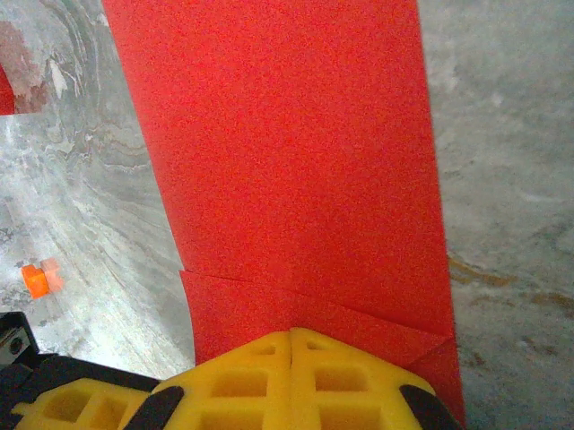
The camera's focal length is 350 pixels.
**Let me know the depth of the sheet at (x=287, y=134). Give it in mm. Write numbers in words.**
seventy-four millimetres

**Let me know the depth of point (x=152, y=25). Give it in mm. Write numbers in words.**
ninety-seven millimetres

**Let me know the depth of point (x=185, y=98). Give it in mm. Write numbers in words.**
ninety-seven millimetres

